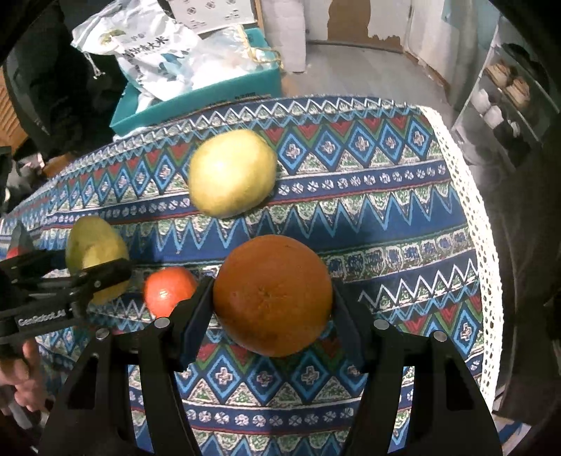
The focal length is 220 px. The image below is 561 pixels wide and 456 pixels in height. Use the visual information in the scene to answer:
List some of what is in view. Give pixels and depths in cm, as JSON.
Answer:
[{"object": "red tomato", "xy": [168, 289], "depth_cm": 14.4}, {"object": "teal box", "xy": [196, 91], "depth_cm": 30.7}, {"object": "orange", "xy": [273, 295], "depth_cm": 8.9}, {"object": "pale yellow pear", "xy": [231, 172], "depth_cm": 15.3}]

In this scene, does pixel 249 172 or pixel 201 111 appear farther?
pixel 201 111

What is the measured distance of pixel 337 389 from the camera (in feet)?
0.429

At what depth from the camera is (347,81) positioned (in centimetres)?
82.8

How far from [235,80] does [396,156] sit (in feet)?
0.937

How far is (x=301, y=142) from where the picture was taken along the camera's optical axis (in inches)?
8.39

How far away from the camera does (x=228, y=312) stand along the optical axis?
0.307ft

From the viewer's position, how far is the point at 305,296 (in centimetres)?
9.1

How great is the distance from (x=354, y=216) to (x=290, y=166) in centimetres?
8.0

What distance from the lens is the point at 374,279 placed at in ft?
0.528

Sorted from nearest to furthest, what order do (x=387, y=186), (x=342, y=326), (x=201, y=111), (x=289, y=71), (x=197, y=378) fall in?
(x=342, y=326)
(x=197, y=378)
(x=387, y=186)
(x=201, y=111)
(x=289, y=71)

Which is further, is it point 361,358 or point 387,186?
point 387,186

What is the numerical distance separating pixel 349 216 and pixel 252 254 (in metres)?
0.118

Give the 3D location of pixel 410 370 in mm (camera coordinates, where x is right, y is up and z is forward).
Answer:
(117, -121, 123)

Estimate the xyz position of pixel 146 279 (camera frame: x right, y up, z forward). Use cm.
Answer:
(-12.8, -5.4, 19.0)

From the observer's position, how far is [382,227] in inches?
6.93

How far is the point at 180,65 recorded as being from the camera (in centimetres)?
33.1

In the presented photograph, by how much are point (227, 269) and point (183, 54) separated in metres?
0.501
